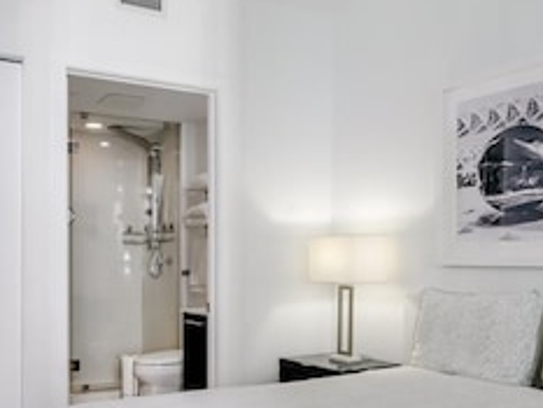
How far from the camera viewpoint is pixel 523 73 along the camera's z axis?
303 centimetres

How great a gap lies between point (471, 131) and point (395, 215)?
2.08 feet

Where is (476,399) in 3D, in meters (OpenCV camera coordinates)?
(0.72, 0.71, 2.30)

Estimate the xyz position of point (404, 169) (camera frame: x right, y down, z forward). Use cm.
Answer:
(71, -18, 360)

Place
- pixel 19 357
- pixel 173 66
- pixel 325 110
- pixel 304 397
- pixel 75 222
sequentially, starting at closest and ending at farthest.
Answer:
pixel 304 397 → pixel 19 357 → pixel 173 66 → pixel 325 110 → pixel 75 222

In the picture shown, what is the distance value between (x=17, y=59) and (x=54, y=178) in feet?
2.00

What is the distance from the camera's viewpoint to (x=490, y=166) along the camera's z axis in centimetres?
313

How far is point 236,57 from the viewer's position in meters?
3.76

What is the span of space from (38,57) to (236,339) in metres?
1.88

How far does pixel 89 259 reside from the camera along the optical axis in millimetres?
5018

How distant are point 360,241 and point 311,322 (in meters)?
0.76

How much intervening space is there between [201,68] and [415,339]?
1874 mm

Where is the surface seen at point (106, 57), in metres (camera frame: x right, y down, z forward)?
(-0.88, -0.76, 3.29)

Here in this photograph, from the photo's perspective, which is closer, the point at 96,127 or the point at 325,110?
the point at 325,110

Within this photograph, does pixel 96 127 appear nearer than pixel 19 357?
No

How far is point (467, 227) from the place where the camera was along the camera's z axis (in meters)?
3.20

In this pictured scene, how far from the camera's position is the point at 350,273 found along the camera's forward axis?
3.45 meters

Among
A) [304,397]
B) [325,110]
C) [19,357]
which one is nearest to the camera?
[304,397]

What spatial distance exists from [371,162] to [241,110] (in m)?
0.82

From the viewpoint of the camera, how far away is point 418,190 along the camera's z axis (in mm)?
3505

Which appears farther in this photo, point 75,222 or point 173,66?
point 75,222

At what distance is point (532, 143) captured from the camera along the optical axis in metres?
2.97

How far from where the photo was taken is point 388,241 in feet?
11.3
